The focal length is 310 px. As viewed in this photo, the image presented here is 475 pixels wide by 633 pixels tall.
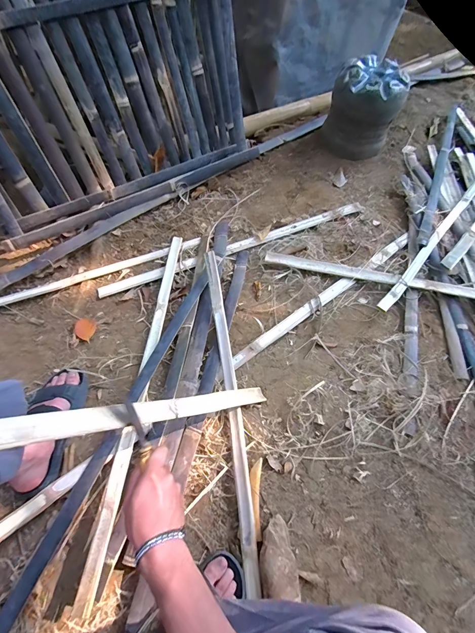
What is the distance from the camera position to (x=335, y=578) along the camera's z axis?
0.596 m

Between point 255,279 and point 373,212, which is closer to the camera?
point 255,279

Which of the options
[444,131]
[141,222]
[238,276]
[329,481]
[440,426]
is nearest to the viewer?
[329,481]

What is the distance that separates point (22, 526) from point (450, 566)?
835mm

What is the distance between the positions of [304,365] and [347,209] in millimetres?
575

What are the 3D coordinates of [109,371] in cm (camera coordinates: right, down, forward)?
(-32.3, 13.8, 78.9)

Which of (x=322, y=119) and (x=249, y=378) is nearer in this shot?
(x=249, y=378)

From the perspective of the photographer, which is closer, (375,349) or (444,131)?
(375,349)

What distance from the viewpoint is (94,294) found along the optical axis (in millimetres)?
920

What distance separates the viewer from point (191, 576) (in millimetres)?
358

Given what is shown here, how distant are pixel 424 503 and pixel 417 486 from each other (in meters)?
0.032

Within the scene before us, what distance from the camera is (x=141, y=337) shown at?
83.3 centimetres

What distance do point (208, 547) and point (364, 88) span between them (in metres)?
1.321

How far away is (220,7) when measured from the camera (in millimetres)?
901

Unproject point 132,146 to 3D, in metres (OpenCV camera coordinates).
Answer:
(-0.339, -0.548, 1.013)

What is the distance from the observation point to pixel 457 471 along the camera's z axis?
27.01 inches

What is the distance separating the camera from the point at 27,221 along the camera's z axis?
962mm

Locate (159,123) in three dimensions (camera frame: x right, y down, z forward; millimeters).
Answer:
(-250, -618, 1005)

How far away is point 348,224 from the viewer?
1.044 metres

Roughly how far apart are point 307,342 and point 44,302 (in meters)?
0.759

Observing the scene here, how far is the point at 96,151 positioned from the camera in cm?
98.6

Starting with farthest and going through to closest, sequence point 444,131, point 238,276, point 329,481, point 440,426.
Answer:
point 444,131
point 238,276
point 440,426
point 329,481

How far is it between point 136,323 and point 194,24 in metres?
0.903
